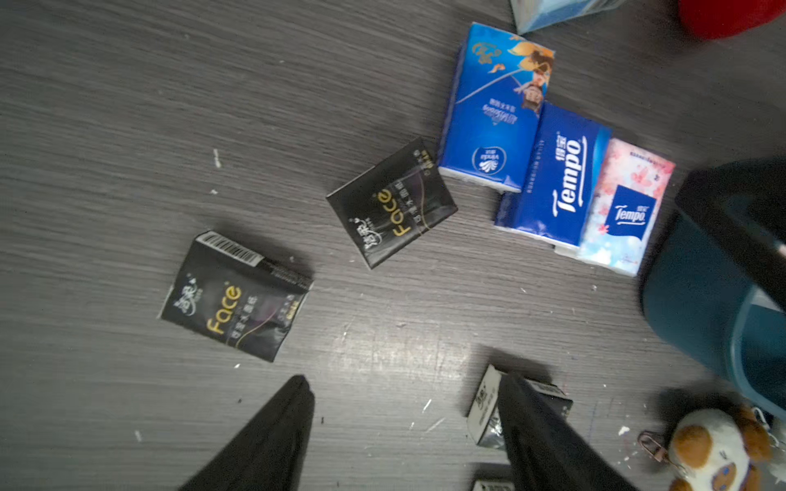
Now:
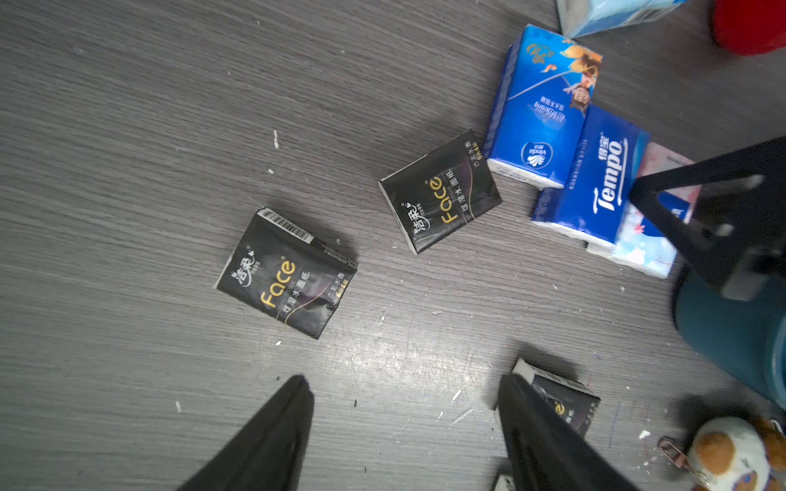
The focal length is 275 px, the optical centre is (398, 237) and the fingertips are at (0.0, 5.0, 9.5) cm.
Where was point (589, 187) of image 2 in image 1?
[547, 190]
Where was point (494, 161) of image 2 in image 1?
[445, 169]
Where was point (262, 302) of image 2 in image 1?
[209, 329]
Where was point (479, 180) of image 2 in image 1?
[431, 189]
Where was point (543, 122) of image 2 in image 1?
[493, 126]
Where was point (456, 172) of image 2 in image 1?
[406, 183]
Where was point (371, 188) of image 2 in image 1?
[323, 202]
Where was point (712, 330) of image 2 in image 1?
[683, 326]
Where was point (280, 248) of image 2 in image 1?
[223, 273]
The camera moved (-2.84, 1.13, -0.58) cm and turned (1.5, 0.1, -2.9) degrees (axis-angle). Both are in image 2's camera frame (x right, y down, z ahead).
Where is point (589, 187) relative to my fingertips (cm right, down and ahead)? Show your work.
Match in image 1: (547, 190)
Lens distortion: small
Without the rotation = (547, 190) rotated by (-1.5, -0.1, 2.9) degrees = (548, 205)
Shift in x = 548 - 589 = -41 px
Pixels from centre = 548 - 398 = 150 px
Depth = (focal length · move right - pixels from centre · move ahead) / shift = (275 · (-2.84) - 150 · (-0.58)) / (-41) = (-781 - (-87)) / (-41) = -694 / (-41) = 16.9 cm
Right of the camera ≈ 11.7 cm
Down from the camera ≈ -2.9 cm
Offset = (right, down, depth) - fingertips = (11.7, -2.9, 16.9) - (0.0, 5.0, 9.5) = (11.7, -7.9, 7.4) cm
Between the fingers? no
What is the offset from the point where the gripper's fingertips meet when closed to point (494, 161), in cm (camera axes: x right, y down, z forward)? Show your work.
Match in image 1: (445, 169)
Lens distortion: small
Without the rotation = (445, 169) rotated by (-1.5, -0.1, 2.9) degrees = (447, 179)
Shift in x = 447 - 494 = -47 px
Pixels from centre = 447 - 398 = 49 px
Depth = (focal length · move right - pixels from centre · move ahead) / shift = (275 · (-2.84) - 49 · (-0.58)) / (-47) = (-781 - (-28.42)) / (-47) = -752.58 / (-47) = 16.0 cm
Right of the camera ≈ 5.6 cm
Down from the camera ≈ -4.1 cm
Offset = (right, down, depth) - fingertips = (5.6, -4.1, 16.0) - (0.0, 5.0, 9.5) = (5.6, -9.1, 6.5) cm
Between the fingers? no
